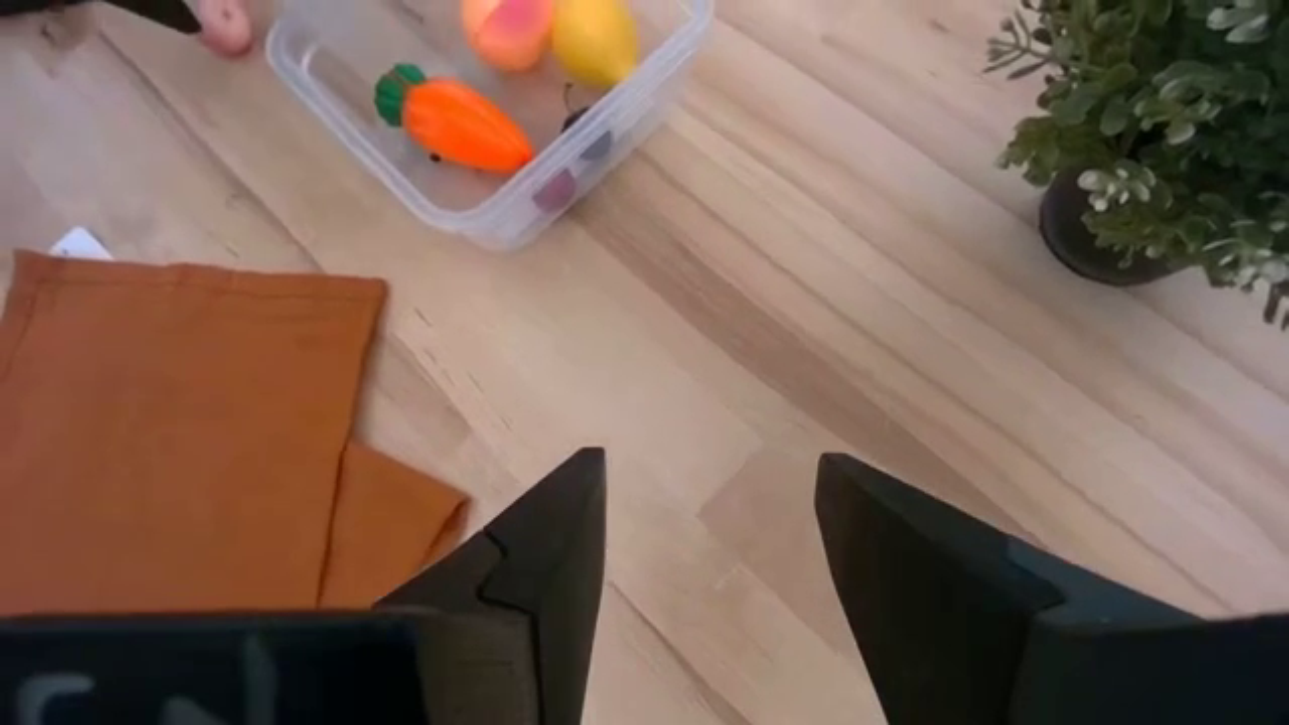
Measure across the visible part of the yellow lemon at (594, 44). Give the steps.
Actual span ≈ 4.5 cm
Endpoints: (552, 44), (637, 44)
Apparent span = 637 - 552 = 85 px
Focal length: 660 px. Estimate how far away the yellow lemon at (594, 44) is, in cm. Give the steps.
Depth = focal length * actual span / apparent span = 660 * 4.5 / 85 = 34.9 cm
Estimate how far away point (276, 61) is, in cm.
32.5
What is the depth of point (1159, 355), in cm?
28.5
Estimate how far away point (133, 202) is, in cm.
39.0
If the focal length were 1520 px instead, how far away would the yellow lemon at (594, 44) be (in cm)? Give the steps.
Depth = focal length * actual span / apparent span = 1520 * 4.5 / 85 = 80.5 cm
